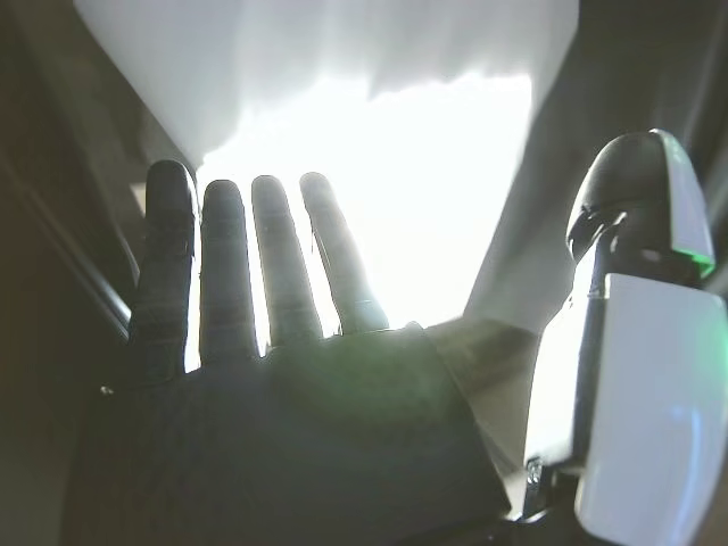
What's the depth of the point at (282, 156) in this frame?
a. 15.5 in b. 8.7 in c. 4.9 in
a.
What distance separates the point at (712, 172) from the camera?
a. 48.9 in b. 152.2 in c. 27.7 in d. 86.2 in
c.
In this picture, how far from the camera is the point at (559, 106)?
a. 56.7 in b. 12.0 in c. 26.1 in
c.
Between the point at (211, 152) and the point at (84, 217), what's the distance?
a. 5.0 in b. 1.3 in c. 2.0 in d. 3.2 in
a.
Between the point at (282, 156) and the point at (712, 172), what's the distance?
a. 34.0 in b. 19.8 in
a.
